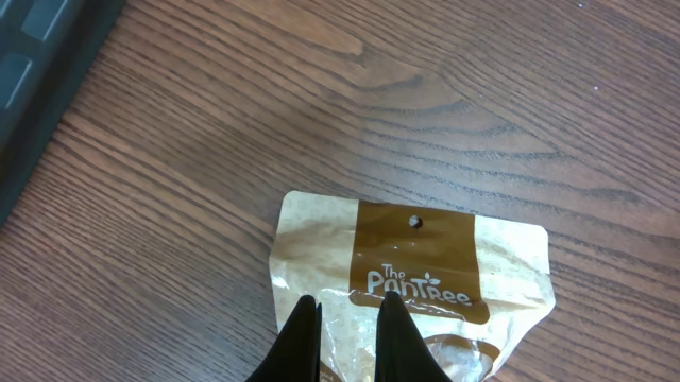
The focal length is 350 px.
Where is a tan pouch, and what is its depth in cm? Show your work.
Location: (461, 261)
Edges: (272, 281), (544, 316)
Size in pixels = sqrt((544 - 272)**2 + (316 - 281)**2) = 274 px
Physical size ~ 14.7 cm
Distance from the camera = focal length * physical size / size in pixels = 350 * 14.7 / 274 = 18.8 cm
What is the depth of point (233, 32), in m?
0.210
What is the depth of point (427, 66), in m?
0.208
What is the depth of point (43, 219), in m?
0.210
